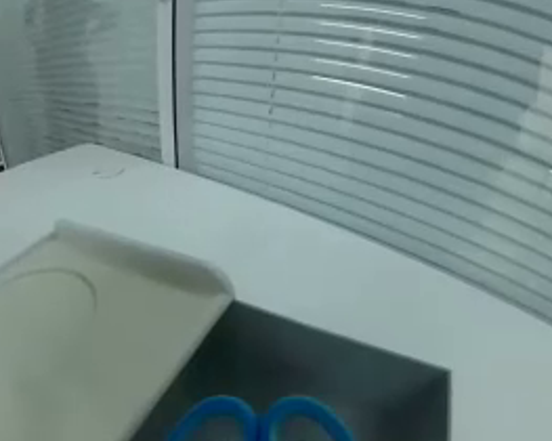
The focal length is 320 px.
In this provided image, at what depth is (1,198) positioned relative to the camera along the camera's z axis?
398 millimetres

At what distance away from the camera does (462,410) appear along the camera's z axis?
7.58 inches

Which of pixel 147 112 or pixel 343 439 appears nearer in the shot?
pixel 343 439

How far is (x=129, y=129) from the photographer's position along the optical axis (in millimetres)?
599

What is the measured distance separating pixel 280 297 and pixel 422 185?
0.733ft

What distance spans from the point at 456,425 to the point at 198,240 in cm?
29.7

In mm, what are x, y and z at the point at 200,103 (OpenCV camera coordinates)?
(-118, -190, 505)

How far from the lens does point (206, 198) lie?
432mm

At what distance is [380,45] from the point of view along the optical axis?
13.41 inches

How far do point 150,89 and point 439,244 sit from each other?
0.51m

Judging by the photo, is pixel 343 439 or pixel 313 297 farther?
pixel 313 297

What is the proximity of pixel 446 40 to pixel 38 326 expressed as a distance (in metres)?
0.42

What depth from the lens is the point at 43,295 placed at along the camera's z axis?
149 millimetres

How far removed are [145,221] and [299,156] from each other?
0.727 feet

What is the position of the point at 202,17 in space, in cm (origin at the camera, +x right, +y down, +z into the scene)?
(-10.3, -30.5, 44.5)

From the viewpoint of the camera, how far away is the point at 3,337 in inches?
4.83

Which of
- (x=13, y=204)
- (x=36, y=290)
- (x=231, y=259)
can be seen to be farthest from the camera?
(x=13, y=204)

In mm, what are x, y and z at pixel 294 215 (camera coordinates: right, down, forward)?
(24, -7, 413)

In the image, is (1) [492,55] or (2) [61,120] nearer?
(1) [492,55]

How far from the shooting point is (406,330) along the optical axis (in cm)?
25.9

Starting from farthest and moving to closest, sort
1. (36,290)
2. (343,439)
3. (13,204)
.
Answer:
(13,204)
(36,290)
(343,439)

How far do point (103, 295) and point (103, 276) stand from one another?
0.60 inches

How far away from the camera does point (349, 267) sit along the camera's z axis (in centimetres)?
32.9
